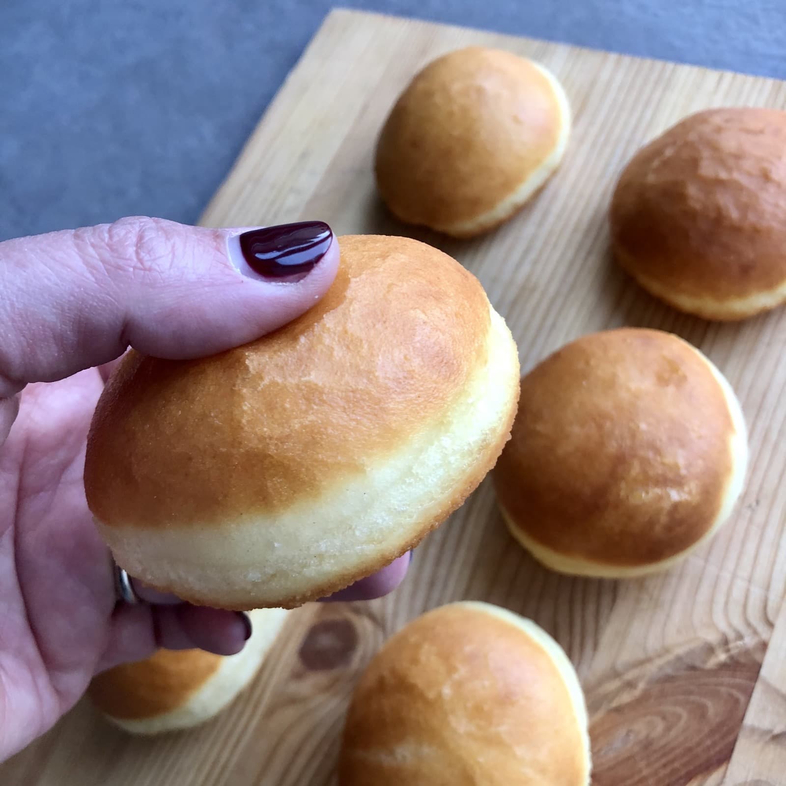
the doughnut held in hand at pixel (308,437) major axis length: 7.6 cm
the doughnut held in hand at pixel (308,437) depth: 18.2 cm
